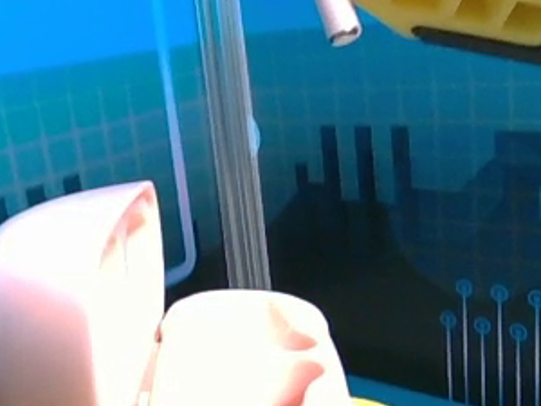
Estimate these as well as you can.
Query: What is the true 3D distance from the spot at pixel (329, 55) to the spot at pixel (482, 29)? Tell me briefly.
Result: My estimate is 62.2 centimeters.
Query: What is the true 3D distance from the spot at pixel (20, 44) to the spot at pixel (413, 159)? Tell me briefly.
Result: My estimate is 40.1 centimeters.
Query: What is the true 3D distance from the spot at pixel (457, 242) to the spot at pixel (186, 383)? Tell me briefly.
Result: My estimate is 68.2 centimeters.
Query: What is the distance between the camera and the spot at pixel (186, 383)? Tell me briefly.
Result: It's about 7.6 centimeters away.
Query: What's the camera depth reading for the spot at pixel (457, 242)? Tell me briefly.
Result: Close to 72.9 centimeters.
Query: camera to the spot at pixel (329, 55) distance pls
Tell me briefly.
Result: 75.3 centimeters from the camera.
